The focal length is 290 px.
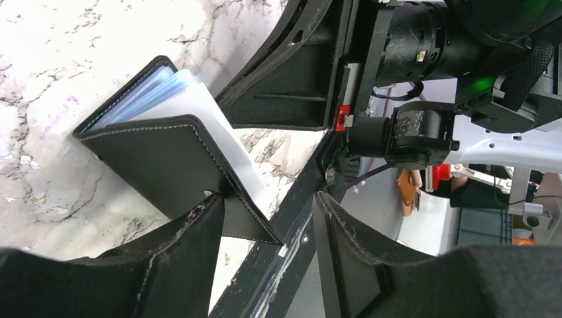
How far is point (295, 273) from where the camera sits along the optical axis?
362 millimetres

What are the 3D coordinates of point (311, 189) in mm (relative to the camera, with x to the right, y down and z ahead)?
(38, 36, 384)

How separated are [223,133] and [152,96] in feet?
0.145

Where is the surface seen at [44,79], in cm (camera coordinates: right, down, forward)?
(-11.6, -4.0, 13.7)

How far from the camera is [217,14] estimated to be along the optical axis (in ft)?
0.730

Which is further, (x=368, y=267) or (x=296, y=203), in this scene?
(x=296, y=203)

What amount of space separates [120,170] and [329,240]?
0.126 meters

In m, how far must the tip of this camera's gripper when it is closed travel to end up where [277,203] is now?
0.170

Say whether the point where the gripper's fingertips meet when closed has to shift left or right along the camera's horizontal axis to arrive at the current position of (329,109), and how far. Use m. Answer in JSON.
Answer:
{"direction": "right", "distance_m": 0.038}

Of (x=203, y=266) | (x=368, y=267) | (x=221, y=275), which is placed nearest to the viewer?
(x=368, y=267)

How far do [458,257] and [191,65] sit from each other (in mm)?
210

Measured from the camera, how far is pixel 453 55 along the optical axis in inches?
7.94

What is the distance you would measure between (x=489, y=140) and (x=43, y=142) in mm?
411

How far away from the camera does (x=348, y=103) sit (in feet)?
0.637

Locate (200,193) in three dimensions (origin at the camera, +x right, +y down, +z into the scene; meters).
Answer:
(-0.043, 0.016, 0.149)

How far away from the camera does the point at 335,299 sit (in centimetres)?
9.5

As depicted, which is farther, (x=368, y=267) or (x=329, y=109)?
(x=329, y=109)

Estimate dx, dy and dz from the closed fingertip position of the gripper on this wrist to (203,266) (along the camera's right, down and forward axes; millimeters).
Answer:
(-22, 20, -44)

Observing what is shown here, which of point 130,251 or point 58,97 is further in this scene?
point 58,97

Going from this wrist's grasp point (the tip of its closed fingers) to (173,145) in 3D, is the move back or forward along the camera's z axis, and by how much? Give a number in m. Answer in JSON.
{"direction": "back", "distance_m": 0.025}

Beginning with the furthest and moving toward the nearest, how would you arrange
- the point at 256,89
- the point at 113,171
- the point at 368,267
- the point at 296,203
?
the point at 296,203 → the point at 256,89 → the point at 113,171 → the point at 368,267

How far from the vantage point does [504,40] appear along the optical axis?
0.178 meters

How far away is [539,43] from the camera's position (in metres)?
0.184

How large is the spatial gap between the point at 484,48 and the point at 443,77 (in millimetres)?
31

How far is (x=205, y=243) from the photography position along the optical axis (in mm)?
108

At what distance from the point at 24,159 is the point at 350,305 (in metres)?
0.157

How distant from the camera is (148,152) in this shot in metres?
0.135
